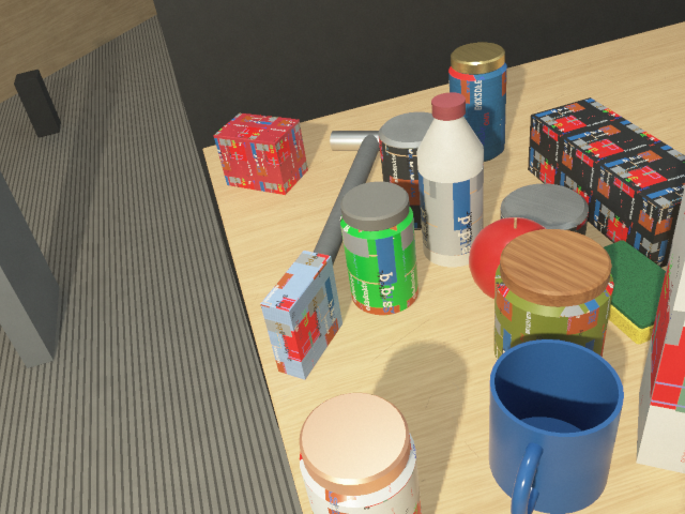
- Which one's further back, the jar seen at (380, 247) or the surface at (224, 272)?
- The surface at (224, 272) is further away.
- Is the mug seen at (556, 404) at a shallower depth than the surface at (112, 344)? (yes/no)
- Yes.
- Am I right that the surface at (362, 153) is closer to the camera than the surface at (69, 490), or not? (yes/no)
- Yes.
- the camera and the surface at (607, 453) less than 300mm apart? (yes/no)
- No.
